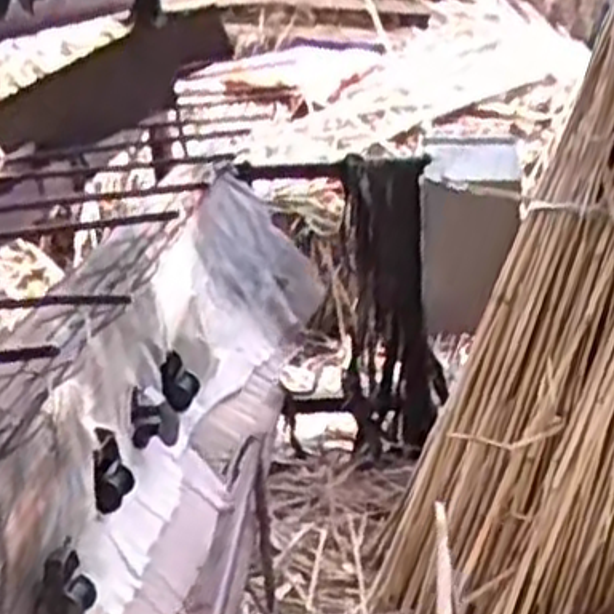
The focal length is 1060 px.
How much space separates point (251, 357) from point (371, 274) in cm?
48.1

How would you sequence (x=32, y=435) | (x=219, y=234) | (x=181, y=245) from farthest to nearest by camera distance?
(x=219, y=234)
(x=181, y=245)
(x=32, y=435)

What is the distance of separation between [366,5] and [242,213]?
110.8cm

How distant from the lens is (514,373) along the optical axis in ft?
5.723

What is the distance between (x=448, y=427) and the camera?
1751mm

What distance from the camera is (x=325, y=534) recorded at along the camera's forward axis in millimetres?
2083

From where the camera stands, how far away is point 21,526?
0.966 m

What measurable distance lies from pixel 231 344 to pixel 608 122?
2.646ft

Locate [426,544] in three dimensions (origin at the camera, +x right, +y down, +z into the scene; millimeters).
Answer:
(211, 423, 1862)

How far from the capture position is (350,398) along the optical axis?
234.5 cm

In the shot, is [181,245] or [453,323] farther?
[453,323]

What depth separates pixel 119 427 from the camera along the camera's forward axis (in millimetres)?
1228

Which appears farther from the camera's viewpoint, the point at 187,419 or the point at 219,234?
the point at 219,234

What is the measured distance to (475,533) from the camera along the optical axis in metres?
1.731

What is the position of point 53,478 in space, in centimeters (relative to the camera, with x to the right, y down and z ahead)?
(-24.2, 16.7, 105.2)

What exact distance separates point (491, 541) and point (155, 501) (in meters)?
0.667

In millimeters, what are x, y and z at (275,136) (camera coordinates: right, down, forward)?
(-74, -437, 2862)

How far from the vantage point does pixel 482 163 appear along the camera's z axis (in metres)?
2.236

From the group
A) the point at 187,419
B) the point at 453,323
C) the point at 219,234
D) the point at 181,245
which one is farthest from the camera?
the point at 453,323

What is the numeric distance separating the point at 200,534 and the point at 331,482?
35.08 inches

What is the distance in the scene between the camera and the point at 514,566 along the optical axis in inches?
65.63

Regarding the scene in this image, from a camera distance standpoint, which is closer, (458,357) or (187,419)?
(187,419)

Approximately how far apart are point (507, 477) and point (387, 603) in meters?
0.318
